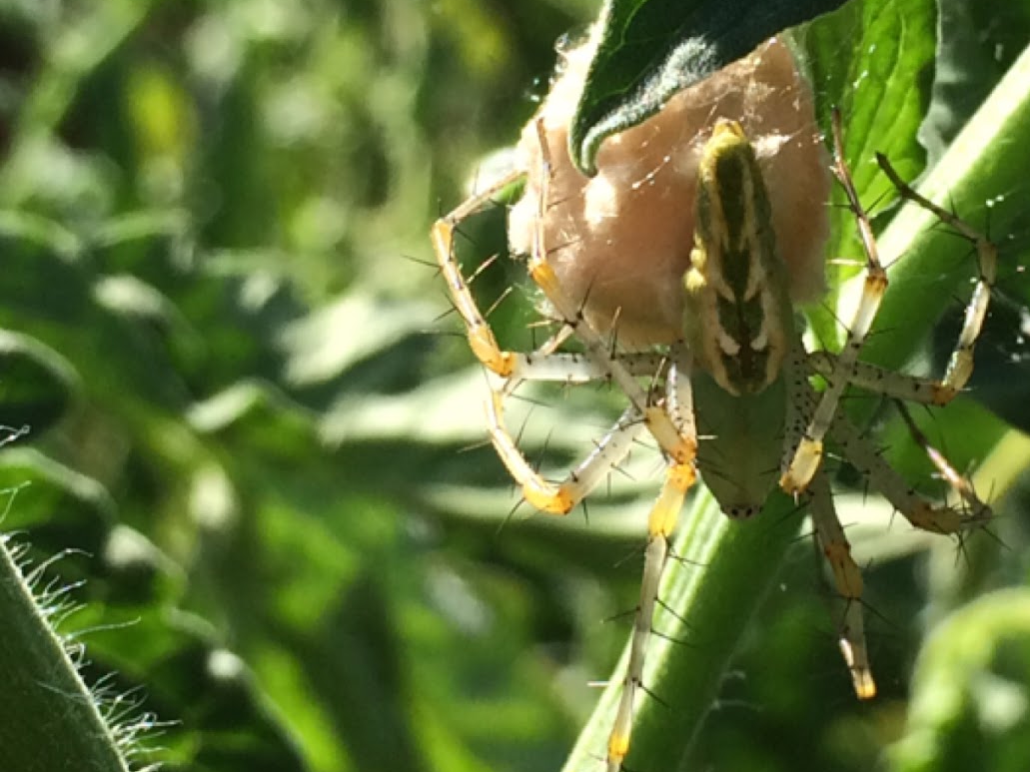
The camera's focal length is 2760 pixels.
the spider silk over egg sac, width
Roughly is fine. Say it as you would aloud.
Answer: thirteen millimetres
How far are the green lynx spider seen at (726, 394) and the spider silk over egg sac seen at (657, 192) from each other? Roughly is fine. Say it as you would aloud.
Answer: thirteen millimetres
